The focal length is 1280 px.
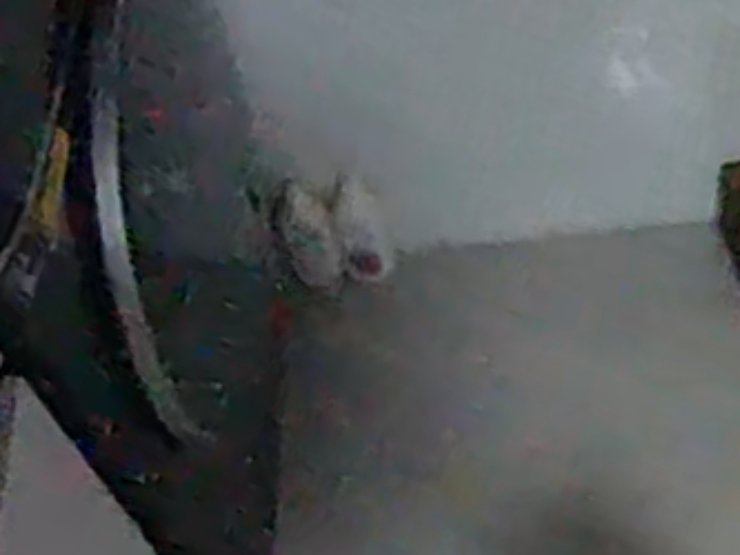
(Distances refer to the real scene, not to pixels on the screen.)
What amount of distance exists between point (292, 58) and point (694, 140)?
0.555 m

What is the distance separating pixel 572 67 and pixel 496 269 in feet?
1.082

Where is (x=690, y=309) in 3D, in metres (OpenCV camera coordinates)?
(0.451, 0.045, 1.767)

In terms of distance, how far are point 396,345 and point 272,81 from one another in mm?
434

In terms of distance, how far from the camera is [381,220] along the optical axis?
184.9cm

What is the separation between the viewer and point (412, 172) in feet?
5.955

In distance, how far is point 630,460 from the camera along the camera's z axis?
1761 mm

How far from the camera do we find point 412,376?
74.76 inches

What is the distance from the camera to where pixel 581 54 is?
169.5cm

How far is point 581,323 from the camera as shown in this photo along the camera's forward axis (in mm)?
1837

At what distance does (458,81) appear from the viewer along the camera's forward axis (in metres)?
1.743

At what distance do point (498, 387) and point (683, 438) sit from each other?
0.289 metres

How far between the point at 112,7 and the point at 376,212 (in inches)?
29.66

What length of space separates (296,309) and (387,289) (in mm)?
134

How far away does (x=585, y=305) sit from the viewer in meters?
1.844

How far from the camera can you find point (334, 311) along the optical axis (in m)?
1.873

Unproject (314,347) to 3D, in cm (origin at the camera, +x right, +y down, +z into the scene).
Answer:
(-7.7, 10.1, 187.2)

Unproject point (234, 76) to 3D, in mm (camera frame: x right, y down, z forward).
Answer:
(-169, -257, 1695)
